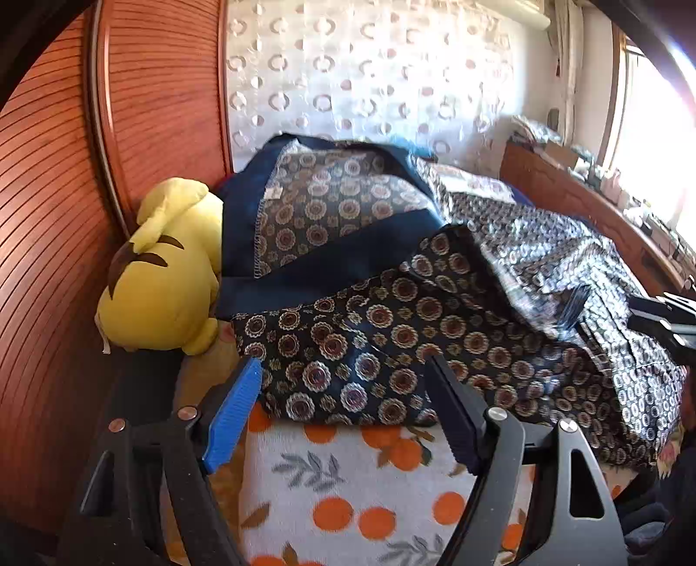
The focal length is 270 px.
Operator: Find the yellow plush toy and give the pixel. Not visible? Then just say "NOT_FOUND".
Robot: column 160, row 269
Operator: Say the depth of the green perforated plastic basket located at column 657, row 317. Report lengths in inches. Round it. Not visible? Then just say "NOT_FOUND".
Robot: NOT_FOUND
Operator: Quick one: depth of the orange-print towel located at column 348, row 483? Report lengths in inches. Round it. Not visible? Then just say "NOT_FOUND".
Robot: 5 inches
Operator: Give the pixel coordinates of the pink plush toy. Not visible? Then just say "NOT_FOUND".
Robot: NOT_FOUND
